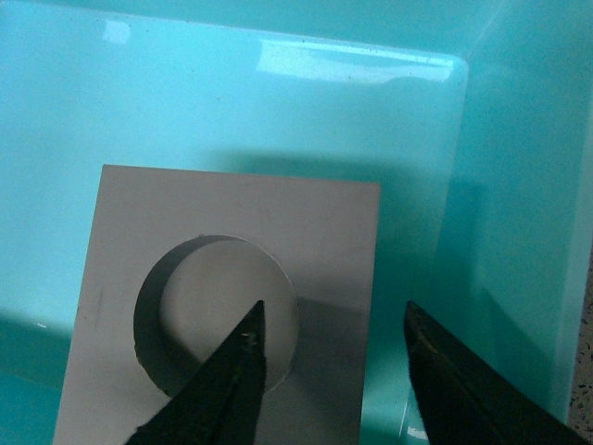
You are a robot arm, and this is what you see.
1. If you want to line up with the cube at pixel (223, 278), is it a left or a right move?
left
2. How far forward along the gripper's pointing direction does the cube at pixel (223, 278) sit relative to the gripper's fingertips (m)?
0.018
